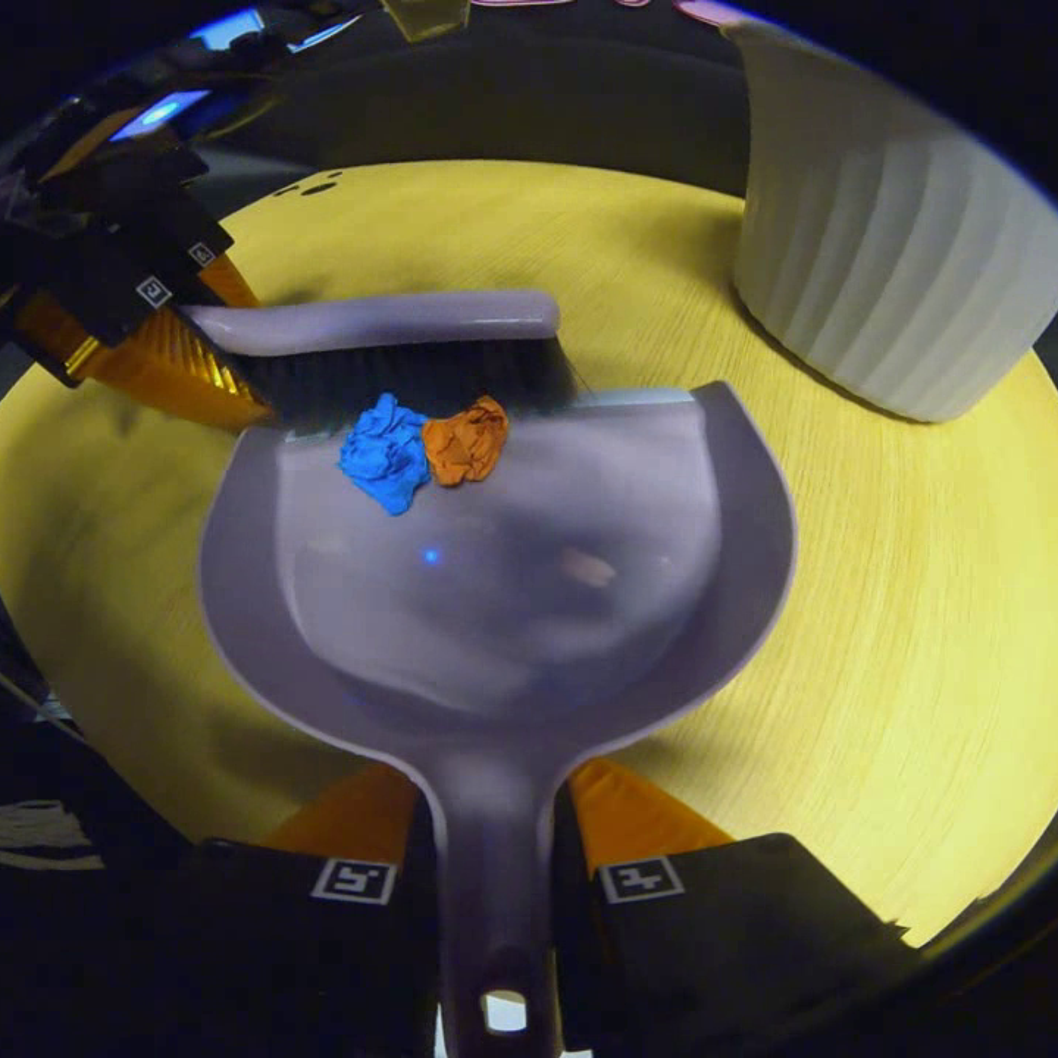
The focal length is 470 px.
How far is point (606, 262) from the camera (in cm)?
23.7
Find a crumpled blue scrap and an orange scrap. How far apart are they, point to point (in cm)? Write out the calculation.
Crumpled blue scrap: pixel (384, 451), depth ~ 16.5 cm
Orange scrap: pixel (466, 438), depth ~ 16.7 cm
Gap across the image ~ 3.0 cm
Depth gap = 16.7 - 16.5 = 0.2 cm
Distance = sqrt(gap across the image**2 + depth gap**2) = sqrt(3.0**2 + 0.2**2) = 3.0 cm
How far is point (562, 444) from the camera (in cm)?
17.1
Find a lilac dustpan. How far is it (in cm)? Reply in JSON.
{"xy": [498, 588], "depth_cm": 15.6}
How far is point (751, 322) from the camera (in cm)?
20.0
